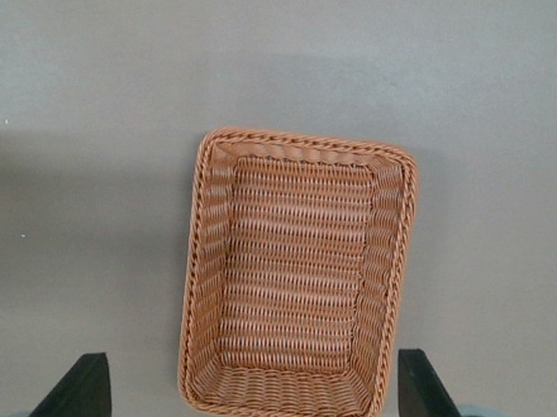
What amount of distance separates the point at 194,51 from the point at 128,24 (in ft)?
0.280

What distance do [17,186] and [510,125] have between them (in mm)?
615

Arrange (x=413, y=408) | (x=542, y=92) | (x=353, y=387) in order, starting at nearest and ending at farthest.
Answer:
1. (x=413, y=408)
2. (x=542, y=92)
3. (x=353, y=387)

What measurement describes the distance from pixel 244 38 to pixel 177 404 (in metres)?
0.480

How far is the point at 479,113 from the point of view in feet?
1.885

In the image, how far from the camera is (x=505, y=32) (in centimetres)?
55.6

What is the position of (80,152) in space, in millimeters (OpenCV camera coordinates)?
(-247, -71, 609)

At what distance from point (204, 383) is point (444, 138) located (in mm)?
419

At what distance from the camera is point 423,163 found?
0.589 metres

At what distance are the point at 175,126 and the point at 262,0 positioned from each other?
18.4 cm

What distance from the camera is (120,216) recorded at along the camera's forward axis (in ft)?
2.038

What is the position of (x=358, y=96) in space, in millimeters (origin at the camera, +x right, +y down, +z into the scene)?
(96, -135, 579)

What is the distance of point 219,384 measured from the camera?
24.57 inches

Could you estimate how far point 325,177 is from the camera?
1.944ft

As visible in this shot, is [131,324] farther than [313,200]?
Yes

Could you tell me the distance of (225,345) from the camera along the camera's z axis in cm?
64.0

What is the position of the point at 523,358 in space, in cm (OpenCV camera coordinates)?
(31.2, 19.1, 62.6)

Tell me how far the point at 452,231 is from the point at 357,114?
0.187 m

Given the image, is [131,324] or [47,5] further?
[131,324]

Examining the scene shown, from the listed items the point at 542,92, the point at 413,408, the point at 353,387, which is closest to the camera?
the point at 413,408

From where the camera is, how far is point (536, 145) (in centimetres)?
57.8

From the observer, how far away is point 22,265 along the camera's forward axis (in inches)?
25.17

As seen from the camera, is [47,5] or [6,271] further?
[6,271]
